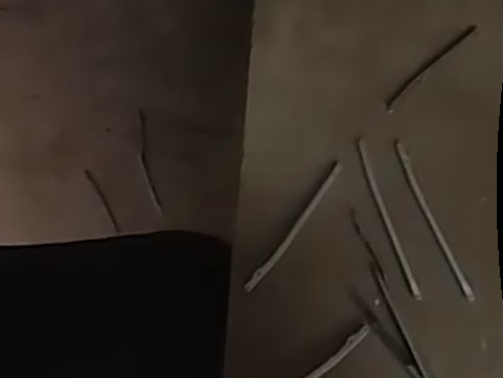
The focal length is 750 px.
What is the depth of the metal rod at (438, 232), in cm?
47.6
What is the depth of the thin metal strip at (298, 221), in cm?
47.2
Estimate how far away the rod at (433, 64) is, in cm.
54.1
